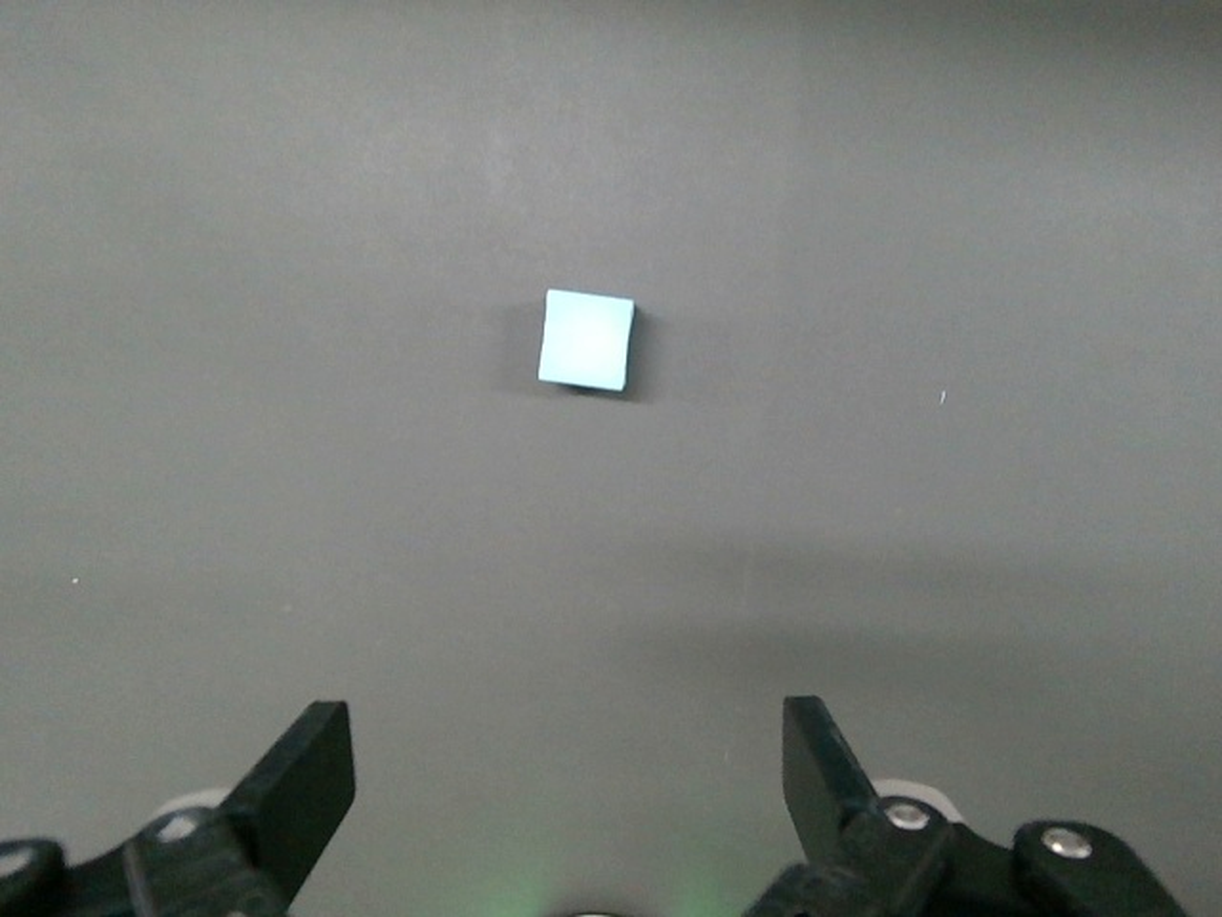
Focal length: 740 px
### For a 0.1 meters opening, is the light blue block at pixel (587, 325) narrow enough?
Yes.

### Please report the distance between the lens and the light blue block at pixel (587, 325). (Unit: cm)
Roughly 50.3 centimeters.

